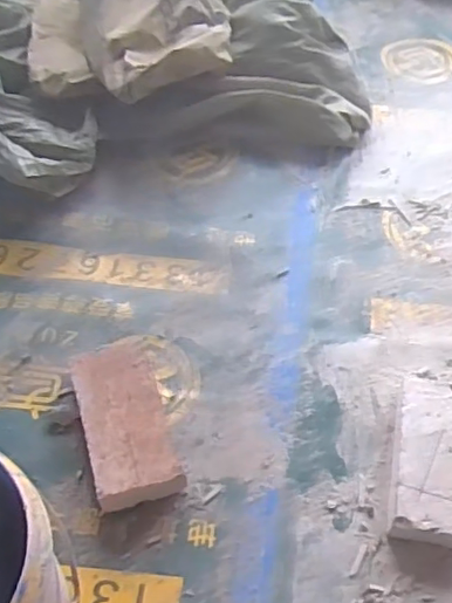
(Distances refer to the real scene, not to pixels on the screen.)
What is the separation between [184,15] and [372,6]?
0.536 m

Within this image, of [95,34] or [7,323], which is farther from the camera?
[95,34]

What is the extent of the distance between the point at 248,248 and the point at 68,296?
0.288m

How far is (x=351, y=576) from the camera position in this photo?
30.01 inches

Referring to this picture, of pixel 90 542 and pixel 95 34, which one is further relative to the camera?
pixel 95 34

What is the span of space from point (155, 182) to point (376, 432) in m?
0.577

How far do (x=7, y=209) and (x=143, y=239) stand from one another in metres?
0.230

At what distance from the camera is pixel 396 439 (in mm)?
837

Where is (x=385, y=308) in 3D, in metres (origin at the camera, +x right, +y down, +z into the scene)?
(0.243, 0.011, 0.994)

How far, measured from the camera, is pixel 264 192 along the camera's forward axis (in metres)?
1.146

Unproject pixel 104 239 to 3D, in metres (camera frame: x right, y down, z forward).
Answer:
(-0.192, -0.097, 1.082)

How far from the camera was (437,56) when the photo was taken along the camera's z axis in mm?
1388

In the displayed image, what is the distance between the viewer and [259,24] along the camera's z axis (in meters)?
1.233

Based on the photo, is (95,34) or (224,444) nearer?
(224,444)

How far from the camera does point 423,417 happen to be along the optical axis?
841 mm

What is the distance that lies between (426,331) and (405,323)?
0.033 meters

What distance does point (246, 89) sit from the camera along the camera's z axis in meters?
1.210

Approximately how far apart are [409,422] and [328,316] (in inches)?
8.62

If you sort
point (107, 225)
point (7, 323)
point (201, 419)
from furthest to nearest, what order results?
point (107, 225) > point (7, 323) > point (201, 419)

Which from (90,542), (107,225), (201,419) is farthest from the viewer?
(107,225)

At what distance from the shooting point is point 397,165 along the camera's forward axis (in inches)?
46.80

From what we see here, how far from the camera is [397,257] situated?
106.3 centimetres

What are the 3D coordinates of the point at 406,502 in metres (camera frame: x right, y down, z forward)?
(0.216, 0.241, 0.765)
